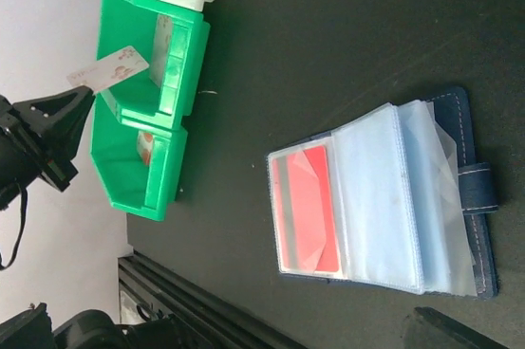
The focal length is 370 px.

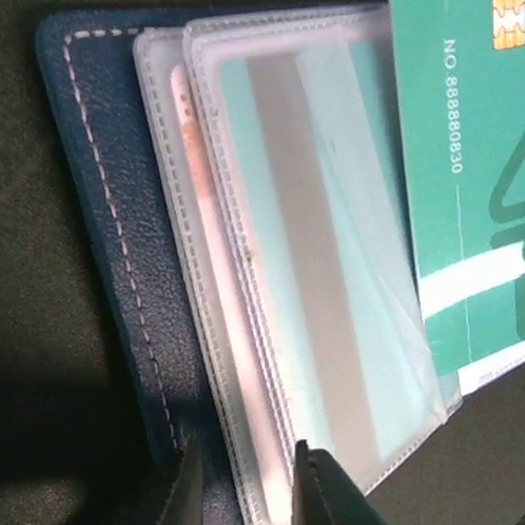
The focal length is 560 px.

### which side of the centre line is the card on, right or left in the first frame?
left

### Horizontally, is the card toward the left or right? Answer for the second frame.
right

